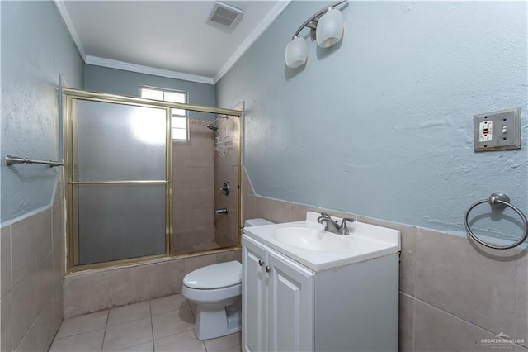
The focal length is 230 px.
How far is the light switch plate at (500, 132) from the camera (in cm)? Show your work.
Endpoints: (473, 129), (521, 129)
Physical size ~ 15.4 cm
Apparent size = 521 - 473 = 48 px
Depth = focal length * physical size / apparent size = 230 * 15.4 / 48 = 73.8 cm
